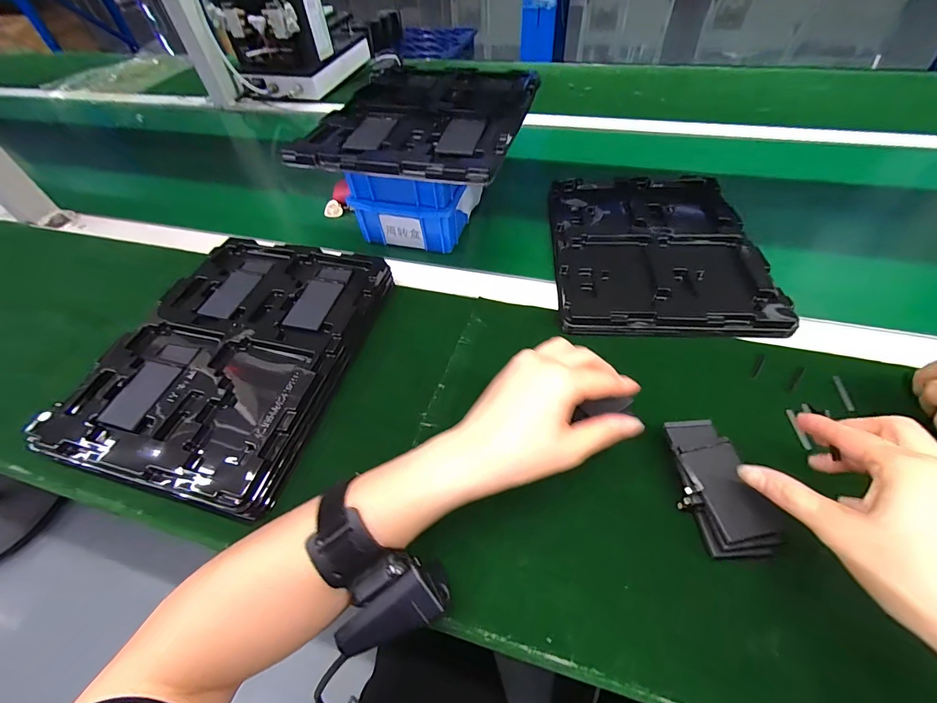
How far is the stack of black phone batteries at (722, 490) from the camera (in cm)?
28.5
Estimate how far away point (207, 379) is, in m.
0.366
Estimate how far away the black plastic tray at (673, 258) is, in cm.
46.5
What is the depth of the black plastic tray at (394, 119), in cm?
45.4
